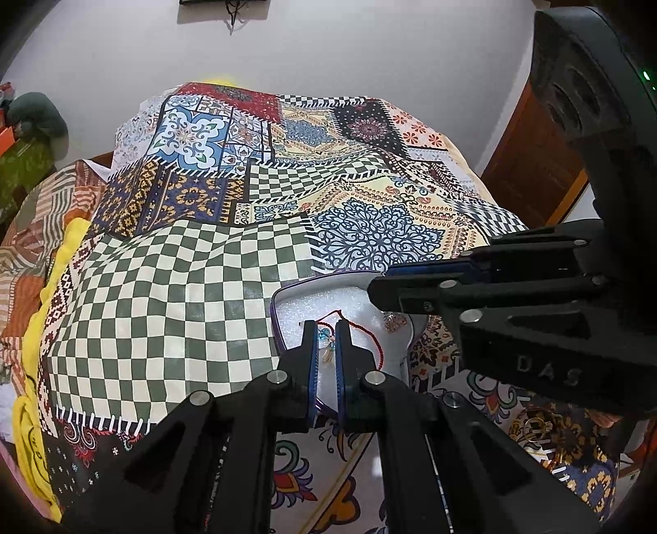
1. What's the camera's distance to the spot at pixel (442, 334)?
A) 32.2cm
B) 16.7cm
B
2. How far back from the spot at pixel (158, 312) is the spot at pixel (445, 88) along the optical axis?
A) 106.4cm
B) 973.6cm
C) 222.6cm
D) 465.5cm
A
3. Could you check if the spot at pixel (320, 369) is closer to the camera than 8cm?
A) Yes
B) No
B
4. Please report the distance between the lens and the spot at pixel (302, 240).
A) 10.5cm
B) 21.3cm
B
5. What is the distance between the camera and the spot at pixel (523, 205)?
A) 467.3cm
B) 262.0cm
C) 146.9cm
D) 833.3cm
C
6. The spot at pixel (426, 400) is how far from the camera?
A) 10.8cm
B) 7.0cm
B
